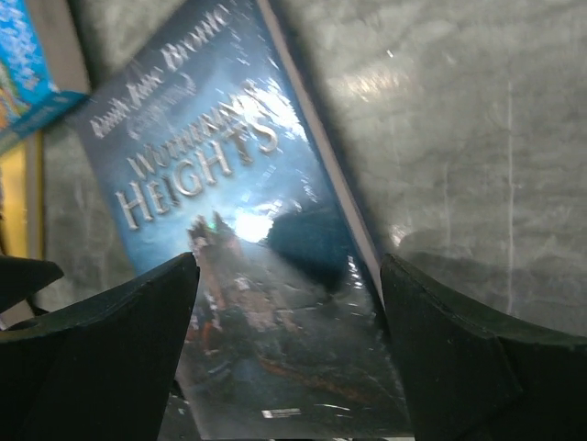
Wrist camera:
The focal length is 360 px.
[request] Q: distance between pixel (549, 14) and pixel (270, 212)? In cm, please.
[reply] 12
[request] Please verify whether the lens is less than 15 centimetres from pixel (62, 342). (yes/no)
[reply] yes
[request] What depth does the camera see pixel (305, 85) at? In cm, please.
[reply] 16
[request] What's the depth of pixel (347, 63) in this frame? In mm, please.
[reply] 153
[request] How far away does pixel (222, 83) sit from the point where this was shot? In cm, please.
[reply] 16
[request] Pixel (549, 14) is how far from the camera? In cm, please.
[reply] 12
